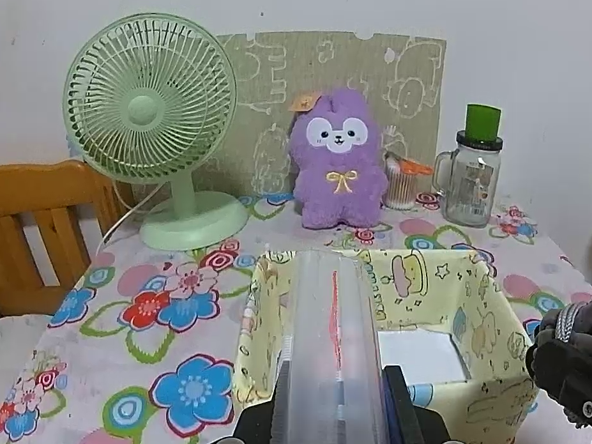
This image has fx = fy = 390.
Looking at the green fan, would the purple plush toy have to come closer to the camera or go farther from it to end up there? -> closer
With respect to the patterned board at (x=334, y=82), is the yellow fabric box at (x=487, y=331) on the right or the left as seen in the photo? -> right
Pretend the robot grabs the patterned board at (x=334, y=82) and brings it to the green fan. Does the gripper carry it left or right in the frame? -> left
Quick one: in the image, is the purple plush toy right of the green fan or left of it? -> right
